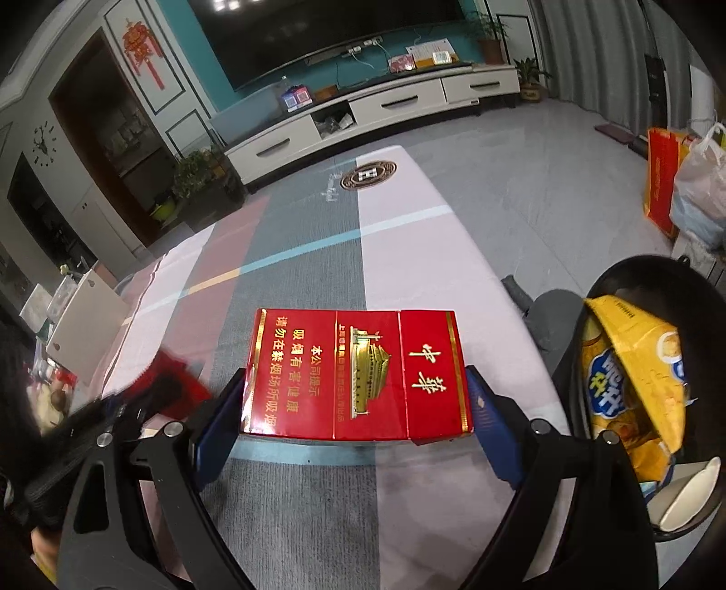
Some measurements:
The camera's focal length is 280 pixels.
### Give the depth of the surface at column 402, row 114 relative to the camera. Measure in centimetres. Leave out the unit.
147.7

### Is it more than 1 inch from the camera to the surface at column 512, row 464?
yes

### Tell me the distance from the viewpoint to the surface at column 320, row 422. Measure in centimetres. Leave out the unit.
9.2

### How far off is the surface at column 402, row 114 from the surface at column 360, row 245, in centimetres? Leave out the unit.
164.1

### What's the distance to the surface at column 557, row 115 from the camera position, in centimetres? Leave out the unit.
125.1

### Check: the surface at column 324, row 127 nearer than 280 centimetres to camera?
yes

